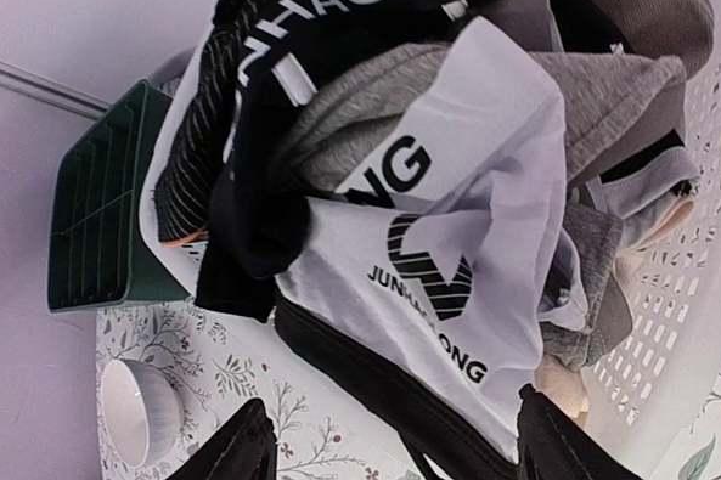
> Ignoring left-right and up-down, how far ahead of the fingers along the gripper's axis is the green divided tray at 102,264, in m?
0.263 metres
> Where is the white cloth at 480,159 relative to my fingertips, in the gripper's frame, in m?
right by 0.026 metres, up by 0.049 metres and forward by 0.052 metres
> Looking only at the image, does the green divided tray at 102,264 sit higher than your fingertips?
yes
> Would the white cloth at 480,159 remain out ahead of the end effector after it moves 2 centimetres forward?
yes
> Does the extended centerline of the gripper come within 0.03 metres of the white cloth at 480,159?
no
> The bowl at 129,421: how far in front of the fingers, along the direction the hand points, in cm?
16.4 centimetres
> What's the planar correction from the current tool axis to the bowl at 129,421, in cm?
left by 29.6 centimetres and down by 28.7 centimetres
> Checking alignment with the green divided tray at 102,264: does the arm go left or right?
left
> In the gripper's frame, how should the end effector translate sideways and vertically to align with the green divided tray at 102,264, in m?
left by 0.324 metres and down by 0.137 metres
